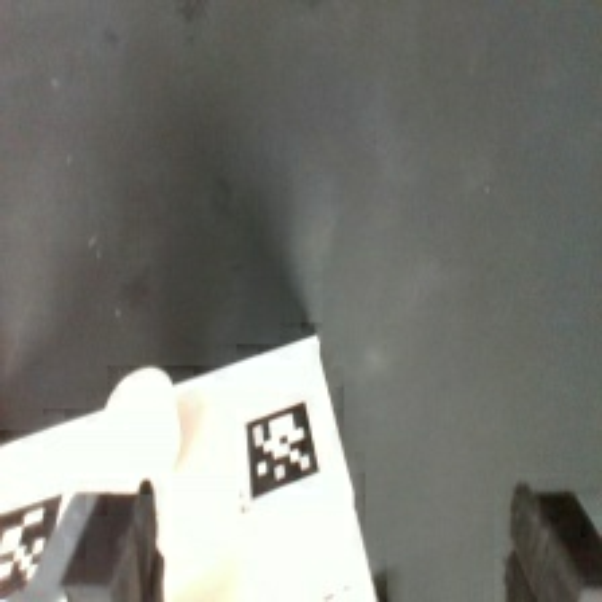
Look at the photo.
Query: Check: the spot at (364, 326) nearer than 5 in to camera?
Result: no
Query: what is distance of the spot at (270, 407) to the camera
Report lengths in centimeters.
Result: 14.1 cm
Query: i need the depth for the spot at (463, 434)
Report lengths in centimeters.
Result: 19.0 cm
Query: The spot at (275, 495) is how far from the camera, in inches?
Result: 4.7 in
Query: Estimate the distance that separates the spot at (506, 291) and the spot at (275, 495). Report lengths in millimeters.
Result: 110 mm
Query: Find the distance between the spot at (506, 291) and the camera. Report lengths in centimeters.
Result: 17.4 cm
